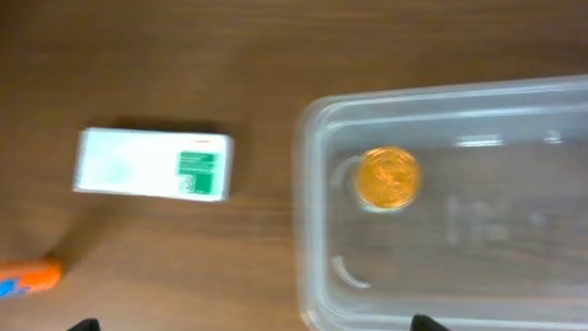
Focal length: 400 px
I need the width of the gold-lidded jar. In millimetres, please. Format: JSON
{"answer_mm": 43}
Estimate how far from the lens the container at x=511, y=256 is. In millimetres, please. Format: JSON
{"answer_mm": 289}
Where along the depth axis is the gold-lidded jar, counting from the camera in millimetres? Format: JSON
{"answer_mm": 260}
